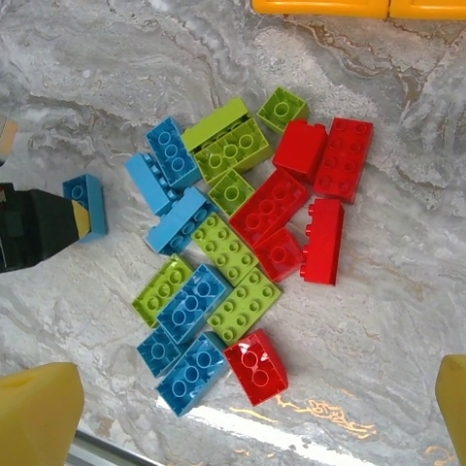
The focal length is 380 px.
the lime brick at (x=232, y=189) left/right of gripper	Left
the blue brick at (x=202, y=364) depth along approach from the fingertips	6.4 inches
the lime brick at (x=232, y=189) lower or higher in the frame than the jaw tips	Higher
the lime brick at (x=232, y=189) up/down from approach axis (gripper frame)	1.3 inches down
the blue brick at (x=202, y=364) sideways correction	1.7 inches to the left
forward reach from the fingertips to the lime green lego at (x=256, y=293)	7.6 inches
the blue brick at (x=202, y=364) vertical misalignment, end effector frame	6.0 inches down
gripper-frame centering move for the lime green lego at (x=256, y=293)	0.1 inches to the right, then 4.2 inches down
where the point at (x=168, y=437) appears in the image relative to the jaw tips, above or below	Below
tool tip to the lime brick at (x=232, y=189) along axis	9.6 inches
